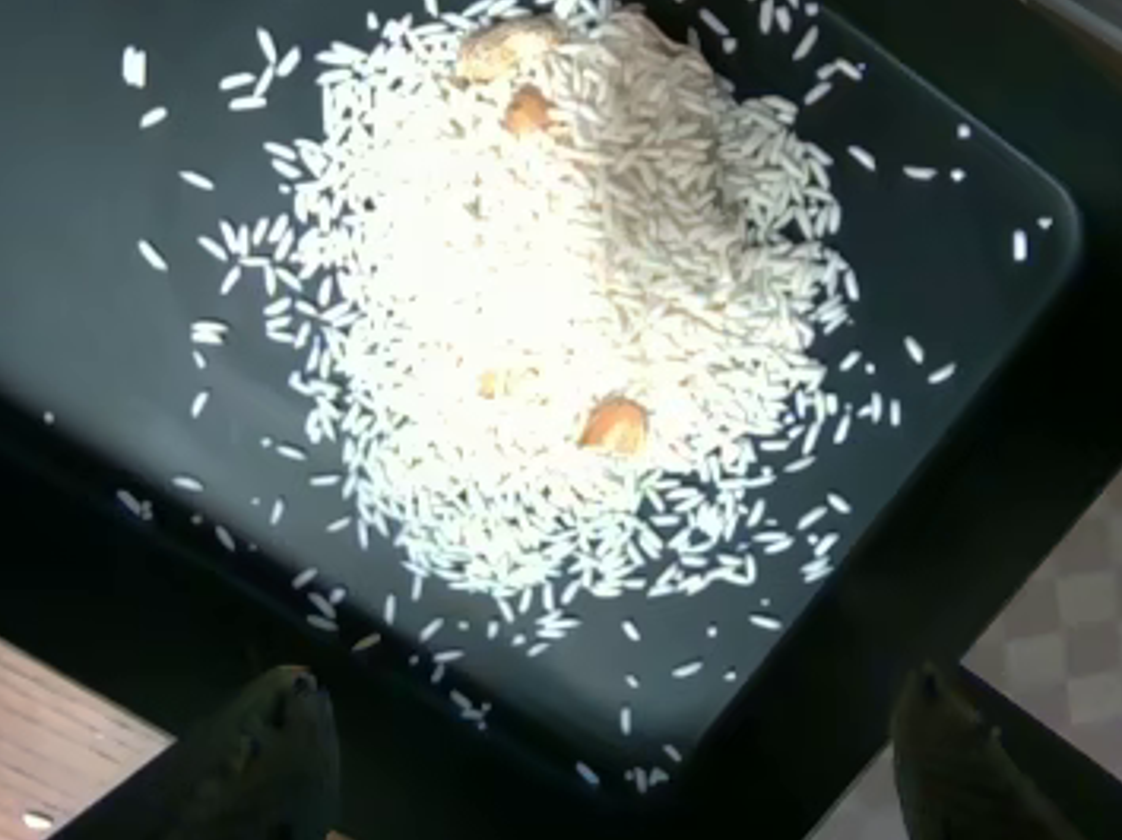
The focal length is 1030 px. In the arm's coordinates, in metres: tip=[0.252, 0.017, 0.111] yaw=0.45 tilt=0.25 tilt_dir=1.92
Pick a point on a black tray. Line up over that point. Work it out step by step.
Black tray: at (473, 803)
Going straight down, the gripper lands at: (583, 409)
Offset right in the picture ≈ -0.022 m
Offset up in the picture ≈ -0.085 m
Picture right, in the arm's axes = (cos(yaw), sin(yaw)) = (cos(0.45), sin(0.45)) = (0.900, 0.435)
Picture up, in the arm's axes = (-sin(yaw), cos(yaw)) = (-0.435, 0.900)
Move = offset right × picture right + offset up × picture up = -0.022 × (0.900, 0.435) + (-0.085) × (-0.435, 0.900) = (0.017, -0.086) m
Goal = tip + move = (0.252, 0.017) + (0.017, -0.086) = (0.269, -0.069) m
Length of the move = √(0.017² + (-0.086)²) = 0.088 m
Already lined up (within 0.02 m)? 0.088 ≥ 0.02, so no
